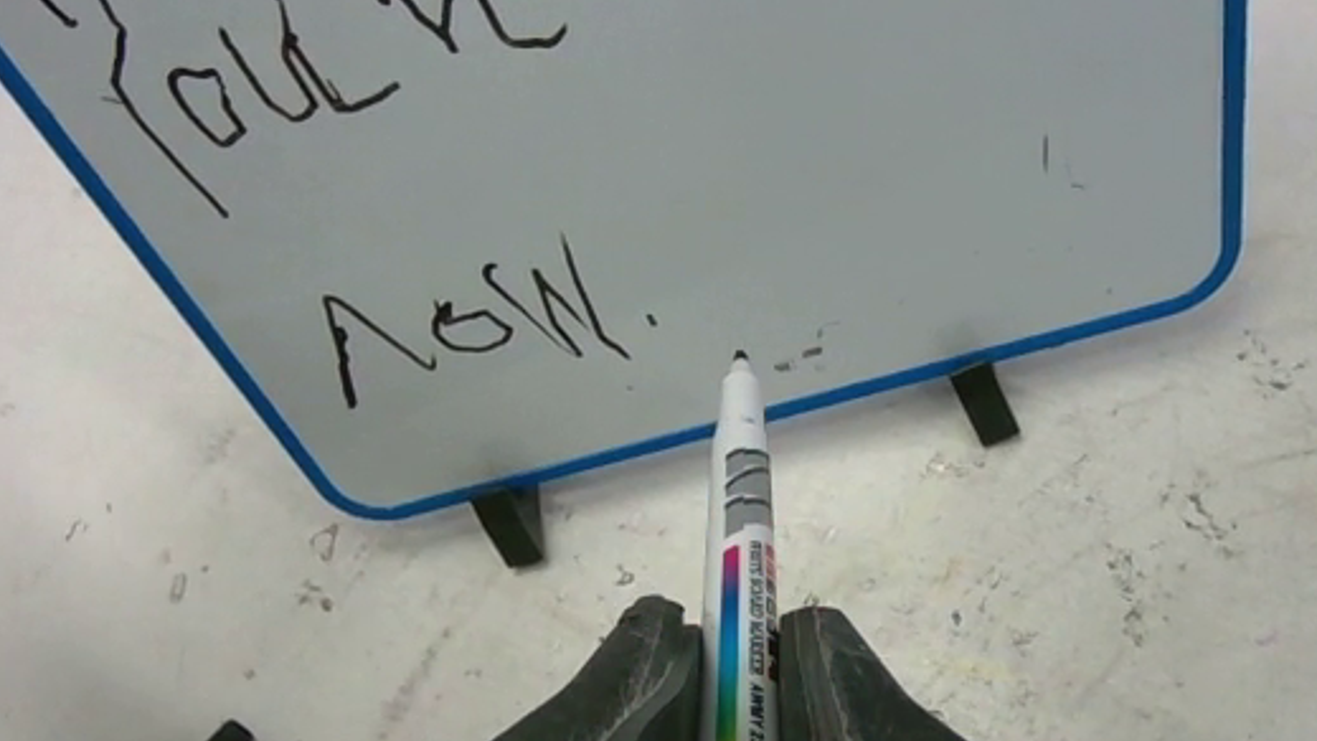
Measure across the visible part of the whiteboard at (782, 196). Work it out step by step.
Physical span ≈ 31.2 cm
Edges: (92, 196), (1239, 196)
Apparent span = 1239 - 92 = 1147 px
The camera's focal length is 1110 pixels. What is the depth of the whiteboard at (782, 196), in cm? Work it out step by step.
Depth = focal length * physical span / apparent span = 1110 * 31.2 / 1147 = 30.2 cm
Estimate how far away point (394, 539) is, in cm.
38.7
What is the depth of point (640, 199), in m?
0.295
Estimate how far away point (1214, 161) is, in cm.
30.1
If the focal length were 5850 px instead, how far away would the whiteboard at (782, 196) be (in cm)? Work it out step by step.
Depth = focal length * physical span / apparent span = 5850 * 31.2 / 1147 = 159.1 cm
